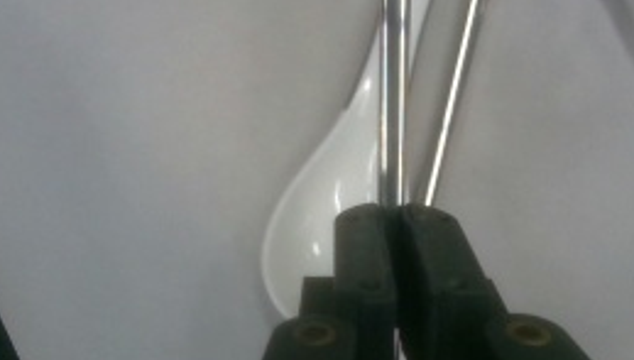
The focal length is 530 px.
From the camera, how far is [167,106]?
0.570ft

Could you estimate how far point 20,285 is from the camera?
166 millimetres

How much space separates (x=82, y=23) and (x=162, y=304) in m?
0.094

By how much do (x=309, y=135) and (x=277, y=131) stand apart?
0.010m

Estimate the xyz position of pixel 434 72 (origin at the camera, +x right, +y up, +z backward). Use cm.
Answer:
(3.9, 3.5, -17.6)

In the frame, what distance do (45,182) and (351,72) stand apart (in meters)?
0.103

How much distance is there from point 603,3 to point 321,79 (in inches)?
3.92

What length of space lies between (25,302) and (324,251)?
3.68 inches

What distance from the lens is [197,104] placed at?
0.174 meters

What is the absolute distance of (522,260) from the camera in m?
0.169

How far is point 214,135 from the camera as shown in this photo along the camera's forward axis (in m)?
0.173

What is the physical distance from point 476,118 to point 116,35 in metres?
0.119

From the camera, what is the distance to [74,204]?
0.556 feet

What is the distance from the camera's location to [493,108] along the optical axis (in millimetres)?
174

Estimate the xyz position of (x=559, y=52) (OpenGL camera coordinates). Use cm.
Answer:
(8.1, 4.3, -17.7)

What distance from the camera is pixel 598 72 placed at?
0.578ft

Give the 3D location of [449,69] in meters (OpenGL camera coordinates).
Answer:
(0.044, 0.036, -0.176)

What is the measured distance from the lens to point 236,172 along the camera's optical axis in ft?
0.563
